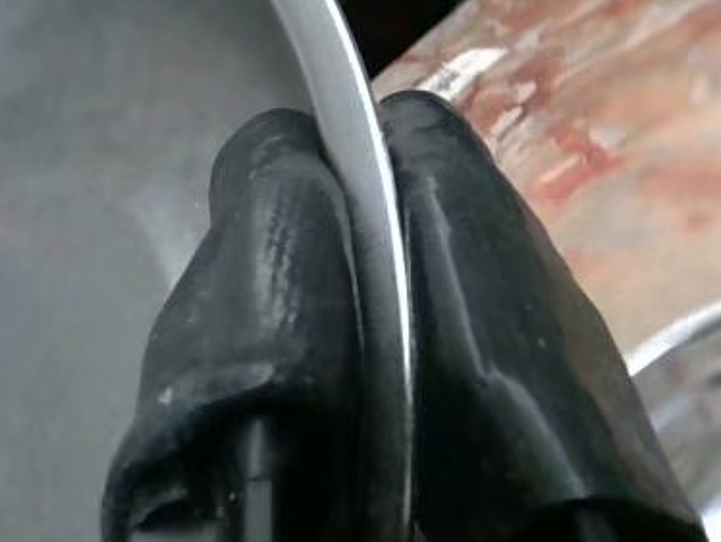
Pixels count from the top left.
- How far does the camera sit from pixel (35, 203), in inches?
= 6.0
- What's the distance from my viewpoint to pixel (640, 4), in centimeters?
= 55.9
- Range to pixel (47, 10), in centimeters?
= 14.4
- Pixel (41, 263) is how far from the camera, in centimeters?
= 14.7
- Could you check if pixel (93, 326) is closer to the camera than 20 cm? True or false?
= true
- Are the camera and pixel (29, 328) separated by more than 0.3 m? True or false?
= false
